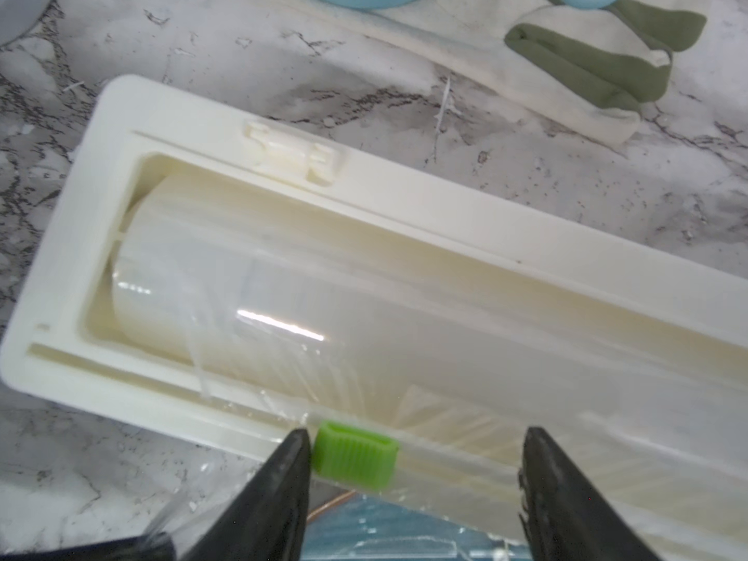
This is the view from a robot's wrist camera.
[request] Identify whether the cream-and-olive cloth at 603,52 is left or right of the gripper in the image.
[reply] I'd say right.
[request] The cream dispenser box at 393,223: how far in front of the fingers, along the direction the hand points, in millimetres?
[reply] 37 mm along the approach axis.
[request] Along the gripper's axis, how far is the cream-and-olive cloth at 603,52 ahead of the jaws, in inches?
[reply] 5.9 in ahead.
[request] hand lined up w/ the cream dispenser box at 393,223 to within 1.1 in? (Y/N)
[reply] N
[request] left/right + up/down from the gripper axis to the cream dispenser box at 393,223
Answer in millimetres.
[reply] To center the cream dispenser box at 393,223 on the tool axis, the gripper moves 5 mm to the left and 48 mm up.
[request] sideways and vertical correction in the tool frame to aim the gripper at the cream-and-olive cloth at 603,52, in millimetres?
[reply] It's 102 mm to the right and 94 mm up.
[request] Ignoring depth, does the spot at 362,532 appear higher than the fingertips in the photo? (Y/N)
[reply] N.
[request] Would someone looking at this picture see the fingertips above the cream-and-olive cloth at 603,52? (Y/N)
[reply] N.
